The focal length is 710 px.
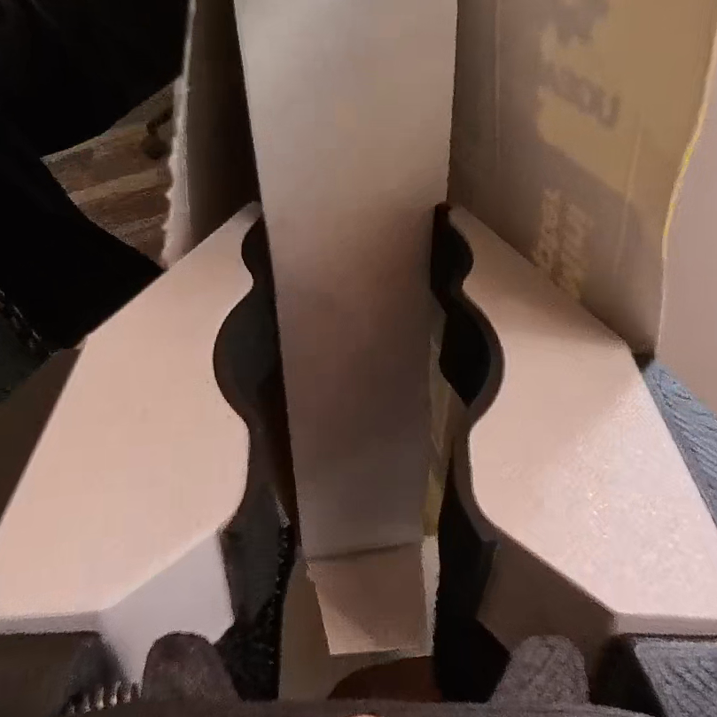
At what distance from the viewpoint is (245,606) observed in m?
0.081

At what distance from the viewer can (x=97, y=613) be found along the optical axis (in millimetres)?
67

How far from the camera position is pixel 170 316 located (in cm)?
9.9

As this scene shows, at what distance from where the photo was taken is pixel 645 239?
0.293 feet

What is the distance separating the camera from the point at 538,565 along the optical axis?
0.071m

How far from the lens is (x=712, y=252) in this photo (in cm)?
26.3
